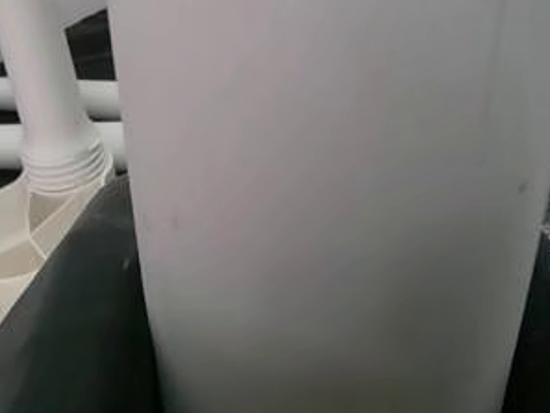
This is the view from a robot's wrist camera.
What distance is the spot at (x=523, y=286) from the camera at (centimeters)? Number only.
6.2
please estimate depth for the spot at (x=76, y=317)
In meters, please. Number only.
0.063
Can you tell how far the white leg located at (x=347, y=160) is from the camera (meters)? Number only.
0.053
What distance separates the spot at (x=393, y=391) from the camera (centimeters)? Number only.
6.1
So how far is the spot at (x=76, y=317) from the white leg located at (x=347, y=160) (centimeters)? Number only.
2.6
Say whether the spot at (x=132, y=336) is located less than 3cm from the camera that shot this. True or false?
false
